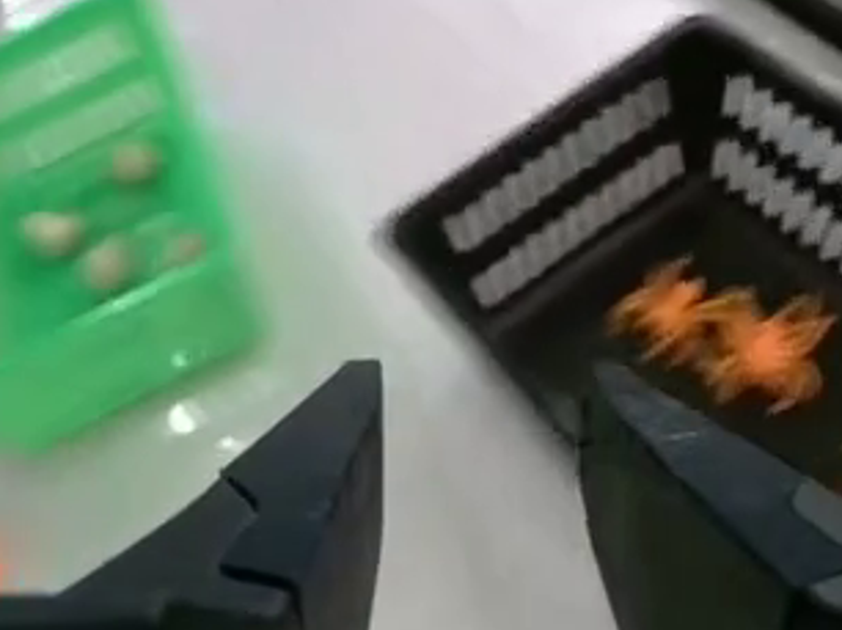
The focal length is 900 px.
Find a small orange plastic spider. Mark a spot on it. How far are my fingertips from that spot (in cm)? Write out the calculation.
Where the fingertips would meet: pixel (503, 414), depth ≈ 10.9 cm
Small orange plastic spider: pixel (661, 312), depth ≈ 25.1 cm
Ahead = object depth − fingertip depth = 25.1 − 10.9 = 14.2 cm
Right of the fingertips ≈ 5.8 cm
Down from the fingertips ≈ -0.4 cm
Distance = √(ahead² + right² + down²) = √(14.2² + 5.8² + (-0.4)²) = 15.3 cm
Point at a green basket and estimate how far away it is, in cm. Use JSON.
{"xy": [39, 350], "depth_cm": 24.3}
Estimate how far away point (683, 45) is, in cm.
24.8
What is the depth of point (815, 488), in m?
0.075
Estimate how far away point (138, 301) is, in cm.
24.4
